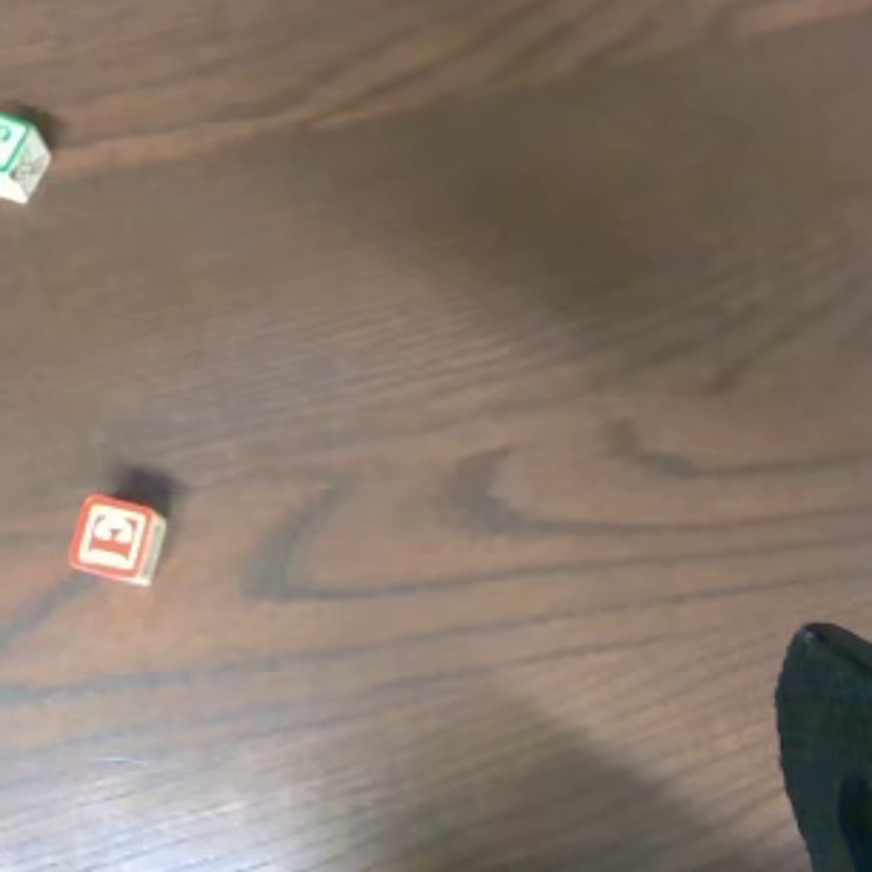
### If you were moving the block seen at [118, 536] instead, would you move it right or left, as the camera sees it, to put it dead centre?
right

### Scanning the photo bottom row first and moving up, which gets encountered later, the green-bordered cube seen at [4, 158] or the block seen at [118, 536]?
the green-bordered cube

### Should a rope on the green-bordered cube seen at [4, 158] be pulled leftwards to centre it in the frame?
no

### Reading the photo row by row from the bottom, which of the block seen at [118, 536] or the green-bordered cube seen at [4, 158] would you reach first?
the block

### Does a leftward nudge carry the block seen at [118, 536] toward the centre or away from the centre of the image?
away from the centre

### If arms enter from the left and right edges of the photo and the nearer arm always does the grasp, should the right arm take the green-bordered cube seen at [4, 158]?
no

